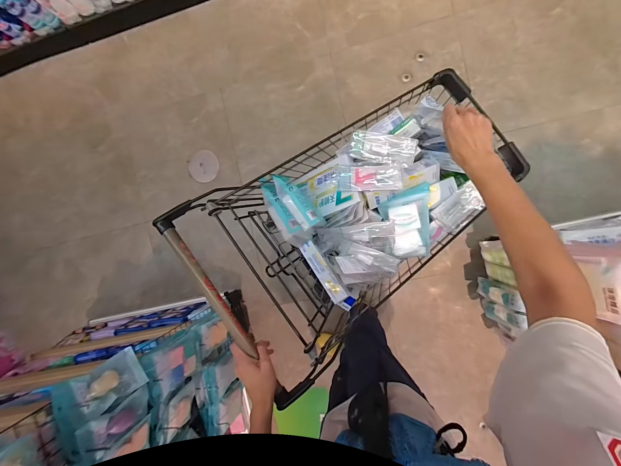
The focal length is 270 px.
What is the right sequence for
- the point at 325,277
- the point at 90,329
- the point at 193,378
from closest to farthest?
the point at 325,277, the point at 193,378, the point at 90,329

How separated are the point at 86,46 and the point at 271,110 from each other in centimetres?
92.4

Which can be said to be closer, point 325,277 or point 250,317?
point 325,277

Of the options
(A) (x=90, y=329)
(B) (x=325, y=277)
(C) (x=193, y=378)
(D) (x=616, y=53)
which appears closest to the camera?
(B) (x=325, y=277)

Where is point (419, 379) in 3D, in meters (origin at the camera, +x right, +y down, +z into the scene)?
(0.525, 0.707, 1.293)

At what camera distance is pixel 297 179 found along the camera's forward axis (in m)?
0.749

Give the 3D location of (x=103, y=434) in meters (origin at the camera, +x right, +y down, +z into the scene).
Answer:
(-0.435, 0.424, 0.565)

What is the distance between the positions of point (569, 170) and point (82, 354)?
7.502ft

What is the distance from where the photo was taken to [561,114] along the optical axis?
3.904 ft

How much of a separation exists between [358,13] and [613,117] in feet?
3.969

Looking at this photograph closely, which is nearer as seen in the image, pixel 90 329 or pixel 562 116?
pixel 562 116

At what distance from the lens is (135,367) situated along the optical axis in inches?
26.96

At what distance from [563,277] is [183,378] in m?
0.908

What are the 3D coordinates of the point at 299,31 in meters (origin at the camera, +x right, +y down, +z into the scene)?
(-0.053, -0.961, 1.280)

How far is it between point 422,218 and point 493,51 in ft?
3.743

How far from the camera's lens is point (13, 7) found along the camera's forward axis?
1.025 m

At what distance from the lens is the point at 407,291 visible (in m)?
1.351

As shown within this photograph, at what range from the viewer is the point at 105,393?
61.3 cm

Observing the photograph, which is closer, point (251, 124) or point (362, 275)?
point (362, 275)

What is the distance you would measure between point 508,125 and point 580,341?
1.331 meters

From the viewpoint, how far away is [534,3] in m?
1.169

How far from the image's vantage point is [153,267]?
57.77 inches

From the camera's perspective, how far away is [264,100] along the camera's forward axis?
1355 millimetres
